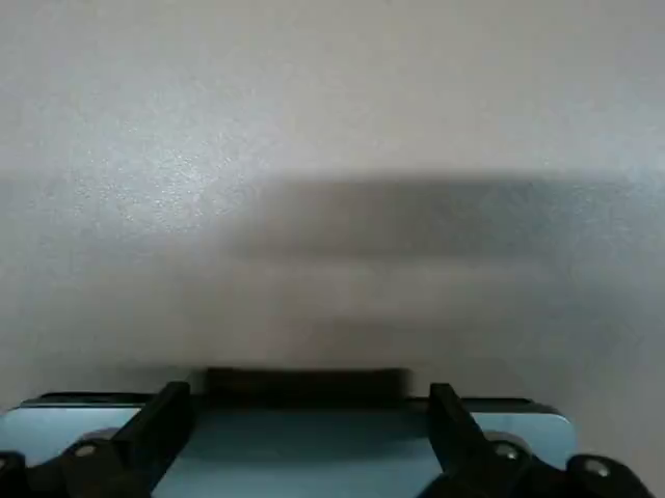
Where along the depth axis is pixel column 440, row 421, counting from the camera? -> 12.3 cm
Along the viewing direction, how far away is pixel column 340, row 212? -> 14.7 cm
What's the camera's distance to pixel column 644, row 340? -> 15.2 cm
